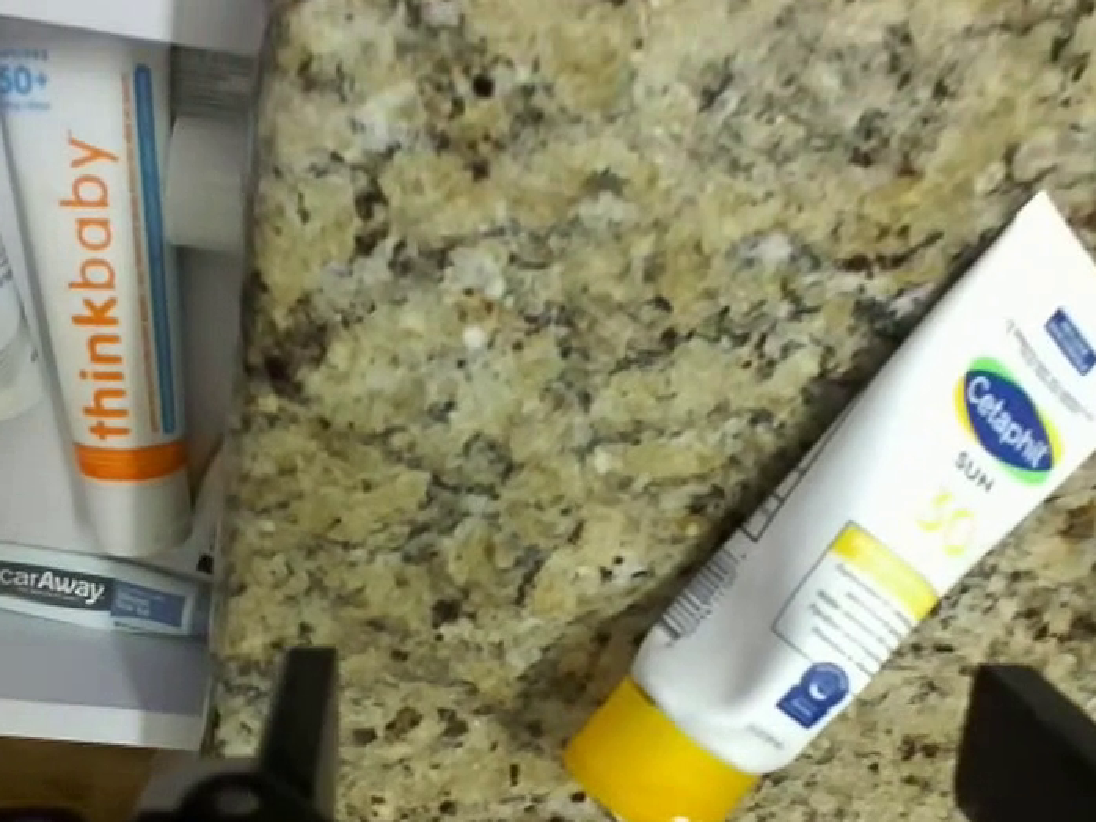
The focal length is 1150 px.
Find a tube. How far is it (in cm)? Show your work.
Pixel: (1032, 363)
Edges: (795, 471), (932, 607)
Apparent span = sqrt((932 - 795)^2 + (607 - 471)^2) = 193 px
Actual span: about 4.3 cm
Distance from the camera = focal length * actual span / apparent span = 1150 * 4.3 / 193 = 25.6 cm
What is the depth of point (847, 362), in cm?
26.4
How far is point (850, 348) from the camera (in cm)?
26.2
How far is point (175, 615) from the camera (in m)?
0.424
